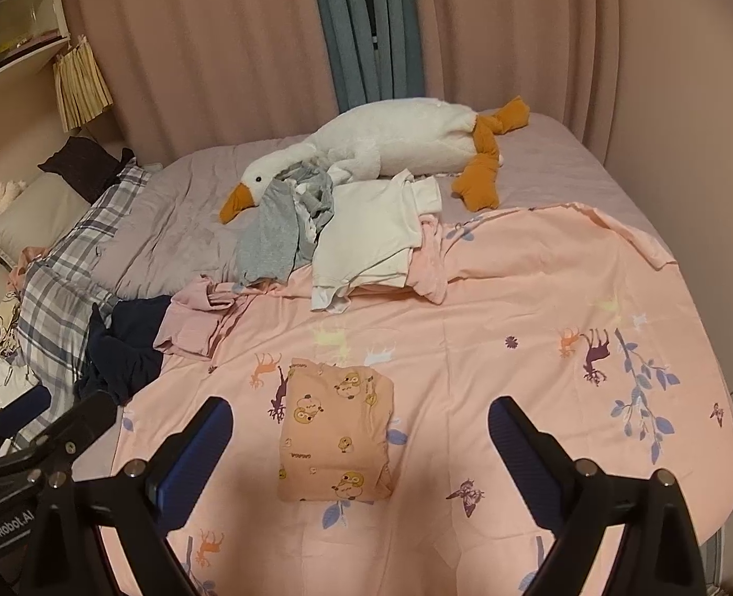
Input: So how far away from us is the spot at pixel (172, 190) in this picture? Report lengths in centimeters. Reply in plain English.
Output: 97.5cm or so.
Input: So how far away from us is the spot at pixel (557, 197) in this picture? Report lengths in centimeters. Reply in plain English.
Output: 74.5cm or so.
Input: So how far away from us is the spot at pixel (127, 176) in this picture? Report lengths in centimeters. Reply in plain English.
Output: 97.4cm or so.
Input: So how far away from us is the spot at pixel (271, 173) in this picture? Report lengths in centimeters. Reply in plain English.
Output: 85.3cm or so.
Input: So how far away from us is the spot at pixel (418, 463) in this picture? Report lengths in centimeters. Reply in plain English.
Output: 44.3cm or so.
